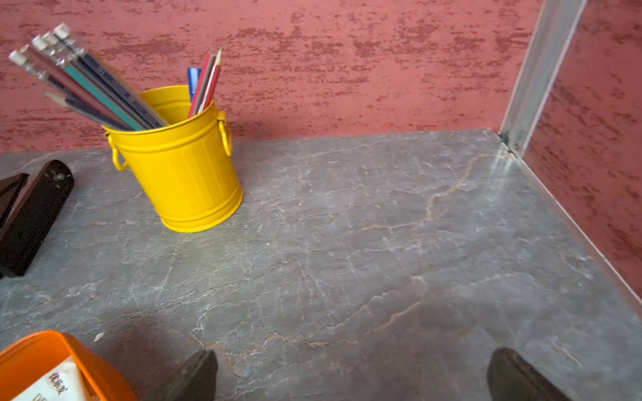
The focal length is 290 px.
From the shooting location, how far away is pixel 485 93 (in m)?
0.42

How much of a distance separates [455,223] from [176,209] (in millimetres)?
294

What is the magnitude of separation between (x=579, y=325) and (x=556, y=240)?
90 mm

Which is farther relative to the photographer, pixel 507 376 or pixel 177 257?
pixel 177 257

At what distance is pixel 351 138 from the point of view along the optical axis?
1.451 ft

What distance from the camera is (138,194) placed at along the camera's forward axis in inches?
15.47

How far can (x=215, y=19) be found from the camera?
38.0 cm

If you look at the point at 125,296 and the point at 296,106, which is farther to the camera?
the point at 296,106

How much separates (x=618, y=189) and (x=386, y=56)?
0.30m

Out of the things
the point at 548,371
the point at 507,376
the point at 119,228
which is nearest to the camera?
the point at 507,376

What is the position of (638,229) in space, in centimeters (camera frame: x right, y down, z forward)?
(30.7, 2.6, 25.1)

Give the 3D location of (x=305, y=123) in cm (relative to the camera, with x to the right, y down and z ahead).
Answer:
(-2.2, -11.4, 46.7)

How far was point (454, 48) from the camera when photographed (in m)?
0.39

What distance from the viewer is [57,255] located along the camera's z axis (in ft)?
1.08

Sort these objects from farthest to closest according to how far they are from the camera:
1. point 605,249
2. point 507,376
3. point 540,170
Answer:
point 540,170, point 605,249, point 507,376

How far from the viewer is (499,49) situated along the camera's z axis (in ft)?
1.27

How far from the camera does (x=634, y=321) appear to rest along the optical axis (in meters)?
0.21

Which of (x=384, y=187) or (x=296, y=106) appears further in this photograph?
(x=296, y=106)

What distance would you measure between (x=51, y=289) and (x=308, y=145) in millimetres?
312

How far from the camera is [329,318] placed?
9.66 inches

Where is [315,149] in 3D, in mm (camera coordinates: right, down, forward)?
(-6, -69, 427)

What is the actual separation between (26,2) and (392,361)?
540 millimetres

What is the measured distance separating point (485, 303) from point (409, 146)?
23.8cm
